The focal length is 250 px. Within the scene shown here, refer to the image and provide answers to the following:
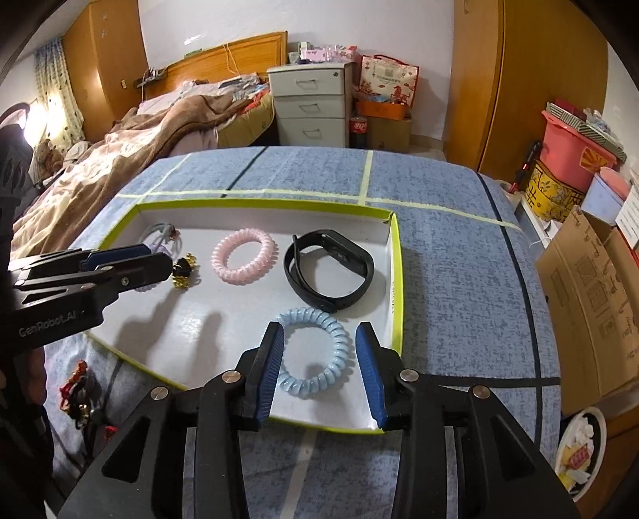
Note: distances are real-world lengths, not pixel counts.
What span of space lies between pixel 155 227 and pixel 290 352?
0.202m

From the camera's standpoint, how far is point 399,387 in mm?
74

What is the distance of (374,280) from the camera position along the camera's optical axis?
0.568ft

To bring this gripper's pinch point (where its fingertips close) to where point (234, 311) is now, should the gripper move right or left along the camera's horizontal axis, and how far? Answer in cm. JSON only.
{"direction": "left", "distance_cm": 5.9}

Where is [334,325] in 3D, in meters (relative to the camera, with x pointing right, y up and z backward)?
(0.010, -0.035, -0.147)

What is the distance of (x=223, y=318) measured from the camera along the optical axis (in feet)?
0.523

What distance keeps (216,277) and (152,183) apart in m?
0.269

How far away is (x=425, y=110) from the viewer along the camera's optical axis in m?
1.265

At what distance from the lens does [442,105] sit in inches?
46.87

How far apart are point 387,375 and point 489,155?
1.003 metres

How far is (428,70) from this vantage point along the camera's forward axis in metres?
1.039

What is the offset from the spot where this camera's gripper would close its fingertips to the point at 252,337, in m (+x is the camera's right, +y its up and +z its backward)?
(-0.043, -0.008, -0.021)

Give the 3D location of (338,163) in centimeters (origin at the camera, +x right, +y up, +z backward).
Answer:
(2.6, 12.8, -28.2)

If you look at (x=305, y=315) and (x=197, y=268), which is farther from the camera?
(x=197, y=268)

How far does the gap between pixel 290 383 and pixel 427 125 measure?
1760 millimetres

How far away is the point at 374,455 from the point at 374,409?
5.9 centimetres

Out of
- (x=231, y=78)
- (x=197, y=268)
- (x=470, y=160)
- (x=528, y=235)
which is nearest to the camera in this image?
(x=197, y=268)

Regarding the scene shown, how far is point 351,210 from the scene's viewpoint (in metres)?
0.182

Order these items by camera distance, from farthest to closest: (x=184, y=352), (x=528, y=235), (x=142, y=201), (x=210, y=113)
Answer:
(x=210, y=113) → (x=528, y=235) → (x=142, y=201) → (x=184, y=352)

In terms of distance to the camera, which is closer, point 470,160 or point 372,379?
point 372,379

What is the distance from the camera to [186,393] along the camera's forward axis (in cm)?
7.1

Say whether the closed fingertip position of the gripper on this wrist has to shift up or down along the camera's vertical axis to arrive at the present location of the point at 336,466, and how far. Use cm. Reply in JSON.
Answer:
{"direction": "down", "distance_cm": 6.9}

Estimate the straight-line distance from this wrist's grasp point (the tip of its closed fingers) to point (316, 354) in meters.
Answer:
0.020

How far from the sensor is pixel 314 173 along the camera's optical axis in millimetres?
271

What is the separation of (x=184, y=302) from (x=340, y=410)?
0.136 meters

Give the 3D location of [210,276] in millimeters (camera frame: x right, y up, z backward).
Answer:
(-86, -6, -184)
